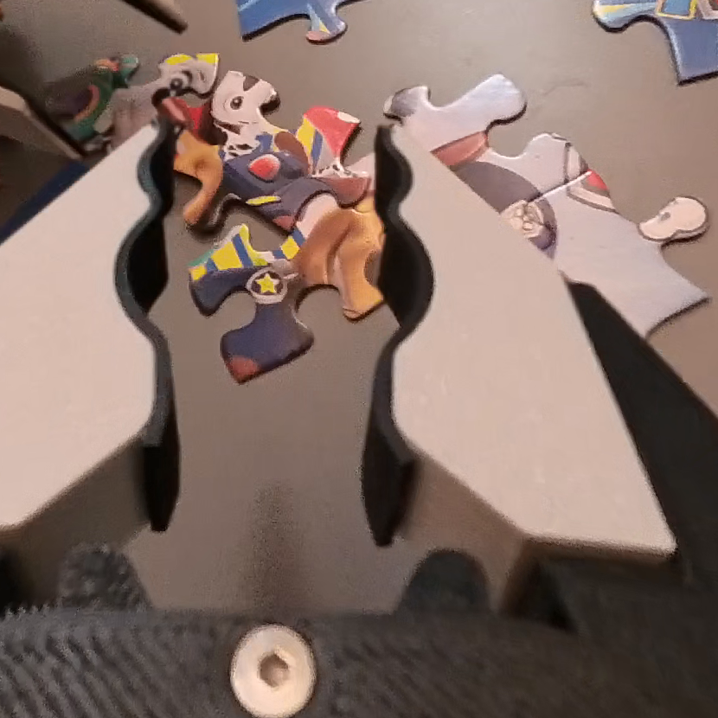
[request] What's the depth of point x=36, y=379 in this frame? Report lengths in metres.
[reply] ~0.076m.
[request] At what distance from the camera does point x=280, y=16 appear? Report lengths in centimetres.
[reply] ~23.3cm.
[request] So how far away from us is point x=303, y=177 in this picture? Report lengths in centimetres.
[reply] ~21.7cm.
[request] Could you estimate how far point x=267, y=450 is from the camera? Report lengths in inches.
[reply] ~7.9in.
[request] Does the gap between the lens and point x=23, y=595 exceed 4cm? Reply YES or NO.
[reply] YES.
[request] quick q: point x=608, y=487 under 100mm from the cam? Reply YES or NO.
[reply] YES.
